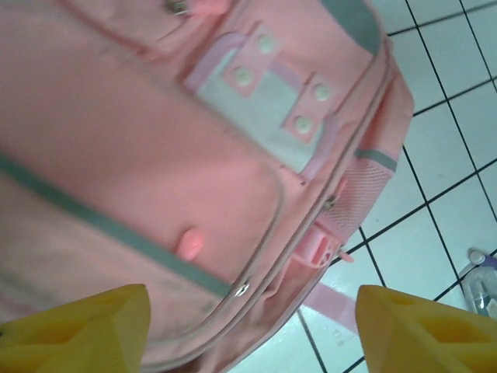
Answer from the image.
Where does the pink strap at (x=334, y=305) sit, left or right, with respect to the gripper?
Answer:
right
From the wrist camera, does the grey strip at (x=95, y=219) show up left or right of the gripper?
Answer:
left
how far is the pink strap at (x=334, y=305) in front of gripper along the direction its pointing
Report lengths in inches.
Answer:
5.9
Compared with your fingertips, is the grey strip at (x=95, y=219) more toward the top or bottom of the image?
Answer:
top
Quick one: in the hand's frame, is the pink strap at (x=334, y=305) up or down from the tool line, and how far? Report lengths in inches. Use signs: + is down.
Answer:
+6.4
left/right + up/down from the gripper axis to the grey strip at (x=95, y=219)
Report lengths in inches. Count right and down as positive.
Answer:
-3.6, +0.9
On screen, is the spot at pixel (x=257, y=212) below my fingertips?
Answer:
no
